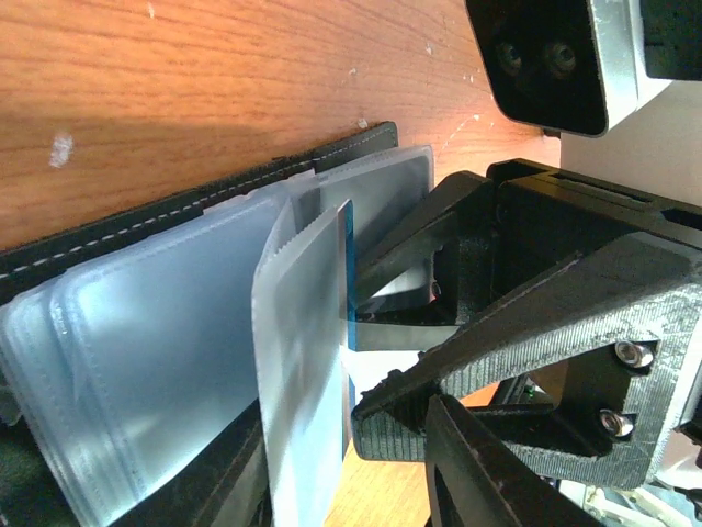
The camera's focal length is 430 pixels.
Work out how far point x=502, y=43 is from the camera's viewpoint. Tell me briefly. About 11.4 cm.
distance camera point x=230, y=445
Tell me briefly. Roughly 6.9 cm.
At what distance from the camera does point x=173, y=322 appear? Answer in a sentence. It's roughly 8.3 cm from the lens.
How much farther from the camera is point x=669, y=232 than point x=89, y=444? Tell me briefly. 2.2 cm behind.
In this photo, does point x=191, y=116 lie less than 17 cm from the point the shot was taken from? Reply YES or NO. YES
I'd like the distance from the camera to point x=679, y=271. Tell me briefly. Roughly 8.4 cm.
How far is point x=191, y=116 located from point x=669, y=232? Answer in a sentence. I get 11.1 cm.
